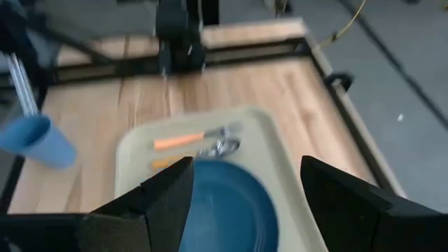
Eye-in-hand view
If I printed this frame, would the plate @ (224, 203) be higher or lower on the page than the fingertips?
In the frame, the plate @ (224, 203) appears lower than the fingertips.

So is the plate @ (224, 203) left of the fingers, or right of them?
Left, I think.

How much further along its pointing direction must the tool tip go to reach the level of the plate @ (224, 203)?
Approximately 10.4 in.

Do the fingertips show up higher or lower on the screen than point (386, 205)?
In the picture, the fingertips appear higher than point (386, 205).

